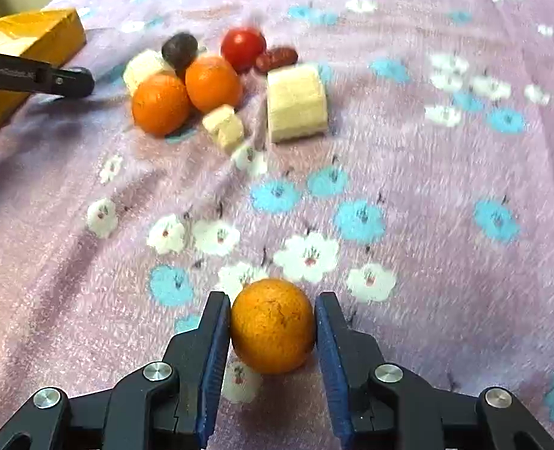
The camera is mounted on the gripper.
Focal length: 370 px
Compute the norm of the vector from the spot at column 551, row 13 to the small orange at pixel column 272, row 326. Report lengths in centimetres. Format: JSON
{"value_cm": 39.7}
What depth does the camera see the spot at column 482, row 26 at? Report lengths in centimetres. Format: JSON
{"value_cm": 23.7}
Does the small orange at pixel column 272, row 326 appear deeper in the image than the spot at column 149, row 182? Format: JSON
{"value": false}
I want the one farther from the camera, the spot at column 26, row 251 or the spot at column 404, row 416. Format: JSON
{"value": "spot at column 26, row 251"}
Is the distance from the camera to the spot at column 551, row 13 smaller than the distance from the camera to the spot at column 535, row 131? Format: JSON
{"value": false}
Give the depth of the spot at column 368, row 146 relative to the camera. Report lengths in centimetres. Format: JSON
{"value_cm": 17.9}
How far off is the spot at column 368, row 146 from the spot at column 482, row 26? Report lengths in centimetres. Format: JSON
{"value_cm": 18.3}
